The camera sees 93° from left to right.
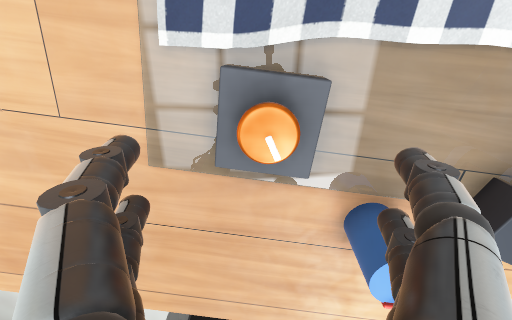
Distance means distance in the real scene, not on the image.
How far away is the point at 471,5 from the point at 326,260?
0.997 ft

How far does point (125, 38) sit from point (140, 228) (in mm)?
192

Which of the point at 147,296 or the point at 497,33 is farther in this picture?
the point at 147,296

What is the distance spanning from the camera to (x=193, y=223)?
1.027ft

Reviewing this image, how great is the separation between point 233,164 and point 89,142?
0.167 metres

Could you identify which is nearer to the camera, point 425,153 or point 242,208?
point 425,153

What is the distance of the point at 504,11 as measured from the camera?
0.201 metres

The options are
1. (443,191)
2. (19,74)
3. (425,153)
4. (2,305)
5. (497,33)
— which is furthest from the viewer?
(2,305)

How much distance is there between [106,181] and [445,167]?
131 millimetres

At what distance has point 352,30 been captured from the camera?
0.698 feet

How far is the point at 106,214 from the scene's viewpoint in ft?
0.225

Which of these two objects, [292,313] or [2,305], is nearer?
[292,313]

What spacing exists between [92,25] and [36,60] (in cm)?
7.2

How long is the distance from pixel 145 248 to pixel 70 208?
30.8cm

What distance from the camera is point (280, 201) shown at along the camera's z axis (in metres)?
0.293

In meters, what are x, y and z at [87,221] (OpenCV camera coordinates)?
(-0.043, 0.016, 0.062)

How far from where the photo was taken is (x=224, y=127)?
0.236 meters

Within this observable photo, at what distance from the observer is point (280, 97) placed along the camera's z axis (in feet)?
0.727

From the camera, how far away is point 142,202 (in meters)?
0.138

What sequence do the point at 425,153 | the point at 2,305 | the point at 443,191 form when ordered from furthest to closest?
the point at 2,305 > the point at 425,153 > the point at 443,191

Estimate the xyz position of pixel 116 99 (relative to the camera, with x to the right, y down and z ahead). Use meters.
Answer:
(-0.145, -0.063, 0.252)

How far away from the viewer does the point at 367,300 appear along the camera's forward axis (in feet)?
1.165

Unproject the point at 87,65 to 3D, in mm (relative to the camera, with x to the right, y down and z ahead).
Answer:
(-166, -93, 240)
